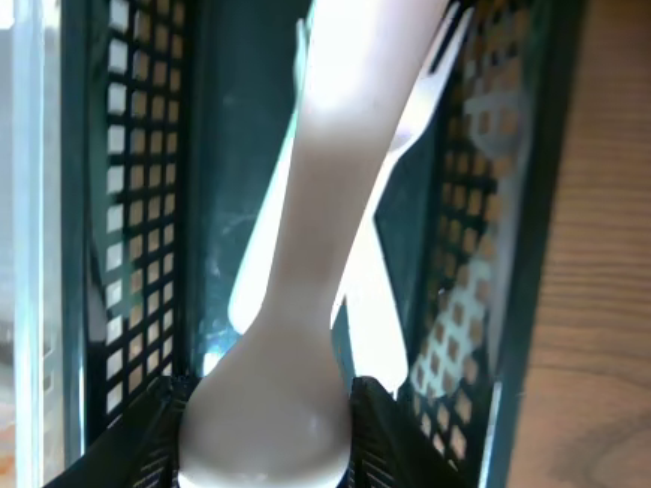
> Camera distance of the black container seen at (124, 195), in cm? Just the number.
15.1
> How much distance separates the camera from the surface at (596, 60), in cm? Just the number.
20.2
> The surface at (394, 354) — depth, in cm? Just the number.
21.2
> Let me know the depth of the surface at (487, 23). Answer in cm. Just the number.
15.9
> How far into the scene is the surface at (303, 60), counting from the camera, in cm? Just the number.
19.6
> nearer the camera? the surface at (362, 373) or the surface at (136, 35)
surface at (136, 35)
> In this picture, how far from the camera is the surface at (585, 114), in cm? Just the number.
20.5
